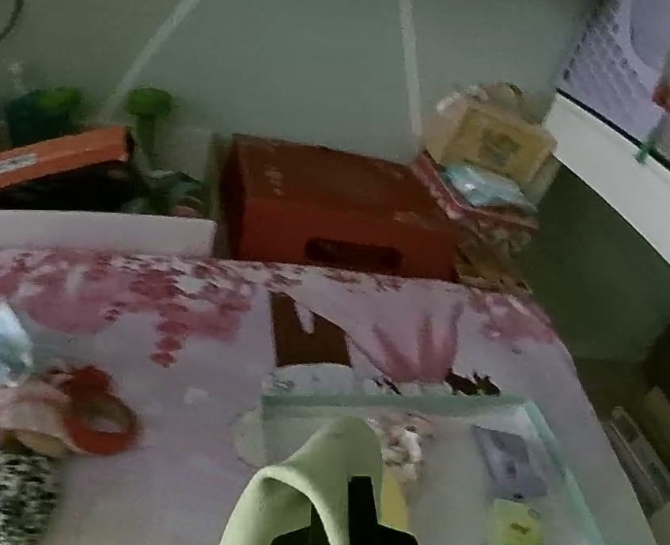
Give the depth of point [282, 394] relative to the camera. Point [282, 394] sits about 39 cm away.
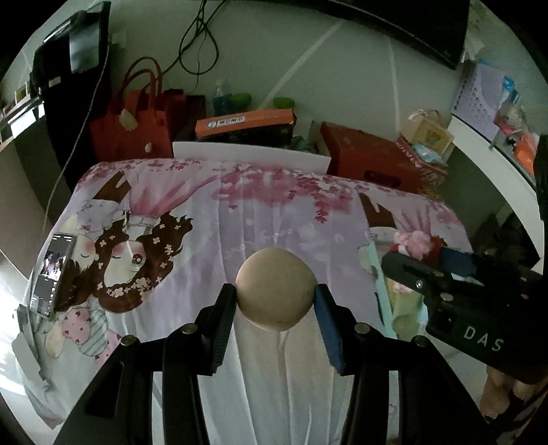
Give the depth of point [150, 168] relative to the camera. Point [150, 168] sits about 42 cm away.
